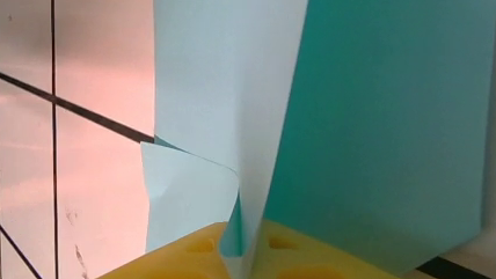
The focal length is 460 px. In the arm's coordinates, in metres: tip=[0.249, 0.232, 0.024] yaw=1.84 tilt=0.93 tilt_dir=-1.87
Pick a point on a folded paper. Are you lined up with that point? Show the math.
Folded paper: pixel (325, 16)
Going straight down, the gripper lands at: (290, 230)
Error right in the picture: about 0.015 m
Error up in the picture: about 0.046 m
Picture right, in the arm's axes = (cos(yaw), sin(yaw)) = (cos(1.84), sin(1.84)) = (-0.266, 0.964)
Picture up, in the arm's axes = (-sin(yaw), cos(yaw)) = (-0.964, -0.266)
Move = error right * picture right + error up * picture up = 0.015 * (-0.266, 0.964) + 0.046 * (-0.964, -0.266) = (-0.048, 0.002) m
New position = tip + move = (0.249, 0.232) + (-0.048, 0.002) = (0.201, 0.234) m
Distance to move = sqrt((-0.048)^2 + 0.002^2) = 0.048 m
Lined up (within 0.02 m)? 0.048 >= 0.02, so no
